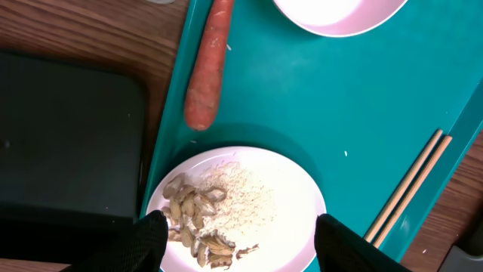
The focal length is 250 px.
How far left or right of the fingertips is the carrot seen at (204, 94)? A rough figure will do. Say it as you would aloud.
three centimetres left
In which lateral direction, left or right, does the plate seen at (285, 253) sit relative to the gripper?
right
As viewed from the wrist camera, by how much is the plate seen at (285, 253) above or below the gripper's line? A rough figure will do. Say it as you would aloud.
seventeen centimetres down
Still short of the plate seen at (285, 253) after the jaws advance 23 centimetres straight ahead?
nope
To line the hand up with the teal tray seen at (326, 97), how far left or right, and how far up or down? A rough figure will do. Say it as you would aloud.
eight centimetres right; zero centimetres up
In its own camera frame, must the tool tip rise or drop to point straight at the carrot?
up
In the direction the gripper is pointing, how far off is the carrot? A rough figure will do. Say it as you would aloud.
thirteen centimetres
